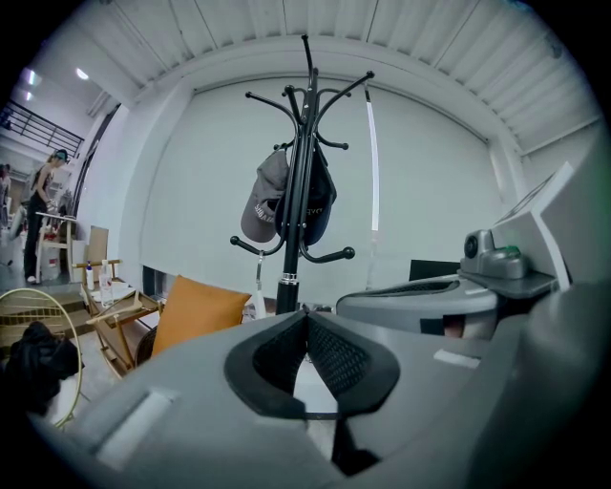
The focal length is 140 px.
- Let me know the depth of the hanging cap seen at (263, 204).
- 34.4 centimeters
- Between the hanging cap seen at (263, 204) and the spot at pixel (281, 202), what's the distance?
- 4.3 centimeters
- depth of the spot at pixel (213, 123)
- 86.2 centimeters
